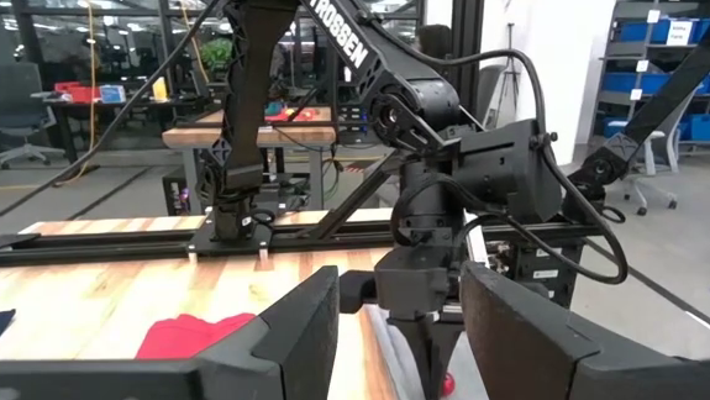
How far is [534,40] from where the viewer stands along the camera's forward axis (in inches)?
150.22

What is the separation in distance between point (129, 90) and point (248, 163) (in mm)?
3760

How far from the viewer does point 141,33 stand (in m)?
4.06

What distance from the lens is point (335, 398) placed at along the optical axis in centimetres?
35.6

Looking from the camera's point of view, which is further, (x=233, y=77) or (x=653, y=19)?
(x=653, y=19)

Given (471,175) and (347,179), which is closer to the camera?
(471,175)

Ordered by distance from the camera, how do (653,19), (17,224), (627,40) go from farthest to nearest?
1. (627,40)
2. (653,19)
3. (17,224)

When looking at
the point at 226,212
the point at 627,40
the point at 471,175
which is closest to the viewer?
the point at 471,175

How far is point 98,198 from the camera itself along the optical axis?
334.1 cm

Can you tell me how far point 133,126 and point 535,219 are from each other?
458.0cm

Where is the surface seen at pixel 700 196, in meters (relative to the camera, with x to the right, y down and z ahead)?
(3.150, -0.028, 3.555)

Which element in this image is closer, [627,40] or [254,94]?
[254,94]

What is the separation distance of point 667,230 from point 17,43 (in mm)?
5829

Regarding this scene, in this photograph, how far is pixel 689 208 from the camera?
3.28 m

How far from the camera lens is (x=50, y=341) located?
17.17 inches

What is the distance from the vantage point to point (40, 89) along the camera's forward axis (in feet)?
12.56

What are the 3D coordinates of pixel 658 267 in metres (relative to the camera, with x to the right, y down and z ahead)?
(1.813, 0.401, 2.323)

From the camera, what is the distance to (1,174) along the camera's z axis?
3847mm

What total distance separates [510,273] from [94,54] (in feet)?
15.08

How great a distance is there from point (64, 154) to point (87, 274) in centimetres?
425.7

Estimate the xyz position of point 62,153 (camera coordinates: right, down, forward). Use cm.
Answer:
(-292.7, -46.2, 402.3)

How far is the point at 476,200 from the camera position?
1.001 ft

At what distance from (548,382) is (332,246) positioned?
0.59 metres
